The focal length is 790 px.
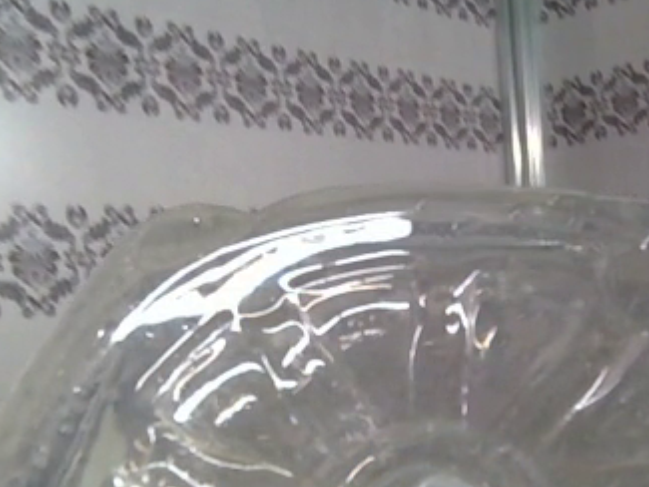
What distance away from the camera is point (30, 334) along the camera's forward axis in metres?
0.51

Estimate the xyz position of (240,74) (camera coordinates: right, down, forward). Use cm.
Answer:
(-6.3, -12.9, 63.4)

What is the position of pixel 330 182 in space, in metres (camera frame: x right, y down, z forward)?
(0.007, -0.051, 0.682)

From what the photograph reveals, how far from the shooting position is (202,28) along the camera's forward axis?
61.5 cm

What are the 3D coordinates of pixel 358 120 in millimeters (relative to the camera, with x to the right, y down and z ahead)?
(32, -108, 710)

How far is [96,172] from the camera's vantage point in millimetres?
552

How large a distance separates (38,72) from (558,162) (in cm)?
51.4

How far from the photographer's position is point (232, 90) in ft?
2.06

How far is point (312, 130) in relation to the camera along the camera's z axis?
0.67 m

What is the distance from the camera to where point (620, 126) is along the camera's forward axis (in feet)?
2.52

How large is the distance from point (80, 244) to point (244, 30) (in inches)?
8.55

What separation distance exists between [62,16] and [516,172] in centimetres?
47.5

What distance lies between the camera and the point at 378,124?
0.72 m

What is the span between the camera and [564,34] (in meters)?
0.81

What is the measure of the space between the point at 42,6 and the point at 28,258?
0.16 metres

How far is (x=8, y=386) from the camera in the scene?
0.50m
